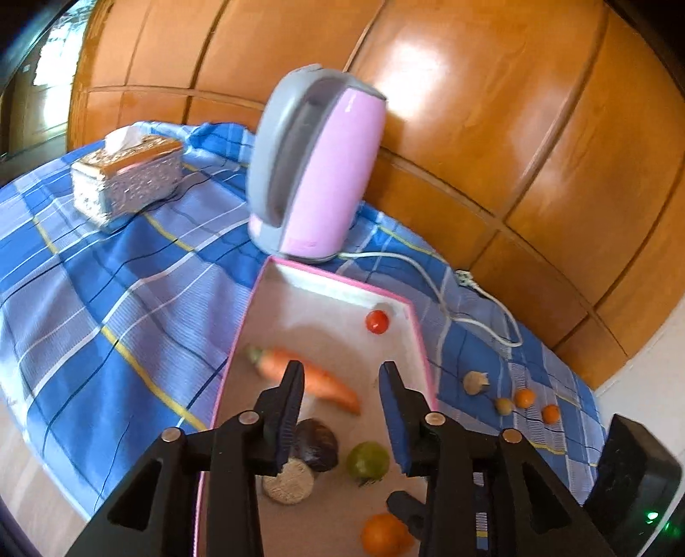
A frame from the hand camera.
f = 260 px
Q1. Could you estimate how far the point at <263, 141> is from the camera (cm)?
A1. roughly 19.5 centimeters

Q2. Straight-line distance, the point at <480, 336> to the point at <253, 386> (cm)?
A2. roughly 36.4 centimeters

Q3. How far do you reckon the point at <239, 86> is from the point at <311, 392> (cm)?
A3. roughly 61.7 centimeters

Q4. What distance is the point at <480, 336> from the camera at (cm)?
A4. roughly 39.6 centimeters

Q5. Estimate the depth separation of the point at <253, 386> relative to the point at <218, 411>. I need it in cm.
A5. roughly 4.7 centimeters

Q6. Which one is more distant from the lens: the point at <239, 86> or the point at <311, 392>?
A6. the point at <239, 86>

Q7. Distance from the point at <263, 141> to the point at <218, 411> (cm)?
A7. roughly 22.1 centimeters

